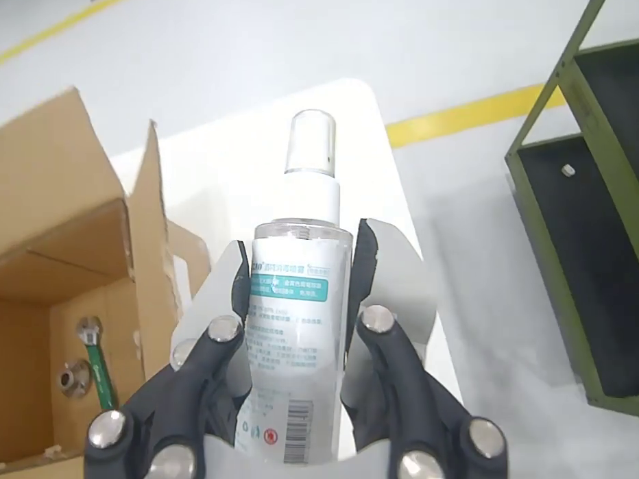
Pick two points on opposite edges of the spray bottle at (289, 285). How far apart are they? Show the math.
Real size ≈ 3.5 cm
Opposite edges: (251, 282), (348, 290)
Size in the image = sqrt((348 - 251)^2 + (290 - 282)^2) = 97 px
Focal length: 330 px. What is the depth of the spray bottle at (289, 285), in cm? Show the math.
Distance = focal length * real size / size in the image = 330 * 3.5 / 97 = 11.9 cm
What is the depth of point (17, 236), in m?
0.36
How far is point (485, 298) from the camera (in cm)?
94.9
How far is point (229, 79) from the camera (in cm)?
153.2
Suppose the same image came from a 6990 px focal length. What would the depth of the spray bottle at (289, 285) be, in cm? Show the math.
Distance = focal length * real size / size in the image = 6990 * 3.5 / 97 = 252.2 cm
